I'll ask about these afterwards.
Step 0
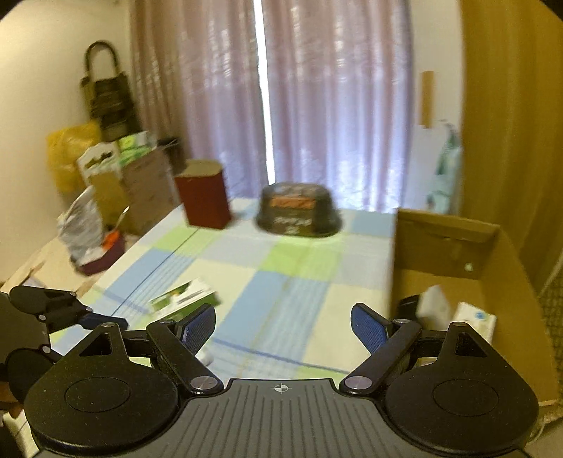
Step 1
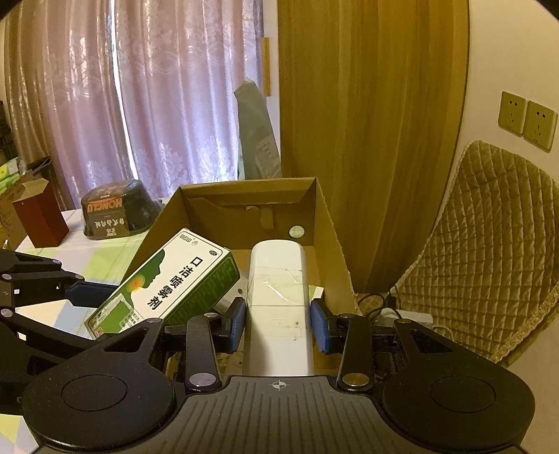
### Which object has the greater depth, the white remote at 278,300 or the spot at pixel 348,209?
The spot at pixel 348,209

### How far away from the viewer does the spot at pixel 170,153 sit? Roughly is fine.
133 cm

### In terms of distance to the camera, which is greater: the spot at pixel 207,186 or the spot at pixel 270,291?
The spot at pixel 207,186

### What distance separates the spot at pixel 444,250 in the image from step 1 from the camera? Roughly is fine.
59 cm

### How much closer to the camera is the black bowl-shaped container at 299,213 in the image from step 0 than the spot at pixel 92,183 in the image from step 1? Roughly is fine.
77 cm

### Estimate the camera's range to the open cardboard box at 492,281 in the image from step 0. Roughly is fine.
35 cm

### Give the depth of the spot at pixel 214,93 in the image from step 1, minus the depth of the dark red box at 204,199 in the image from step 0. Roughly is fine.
56 cm

